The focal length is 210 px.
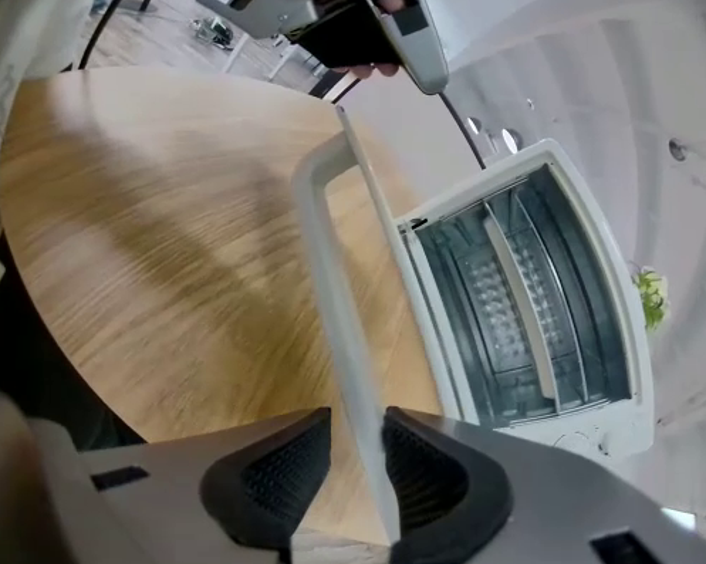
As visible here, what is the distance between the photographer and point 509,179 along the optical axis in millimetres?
235

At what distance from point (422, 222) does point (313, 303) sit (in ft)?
0.743

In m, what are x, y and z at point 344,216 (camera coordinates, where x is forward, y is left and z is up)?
(0.256, 0.010, 0.079)

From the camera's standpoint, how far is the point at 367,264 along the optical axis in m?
0.249

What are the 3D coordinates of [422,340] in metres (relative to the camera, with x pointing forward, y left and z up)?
(0.273, -0.094, -0.077)

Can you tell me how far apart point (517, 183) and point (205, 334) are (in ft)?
1.199

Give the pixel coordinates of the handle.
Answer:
(335, 276)

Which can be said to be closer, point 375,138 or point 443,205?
point 443,205

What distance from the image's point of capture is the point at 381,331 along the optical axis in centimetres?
21.7

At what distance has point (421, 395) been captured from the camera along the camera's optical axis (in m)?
0.223

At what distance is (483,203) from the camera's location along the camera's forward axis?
0.267 m

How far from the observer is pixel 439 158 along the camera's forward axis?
27.27 inches

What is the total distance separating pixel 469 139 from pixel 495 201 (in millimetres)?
562

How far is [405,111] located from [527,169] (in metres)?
0.574

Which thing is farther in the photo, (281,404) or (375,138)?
(375,138)

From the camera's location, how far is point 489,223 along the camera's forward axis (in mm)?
272

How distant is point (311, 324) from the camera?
0.506 feet
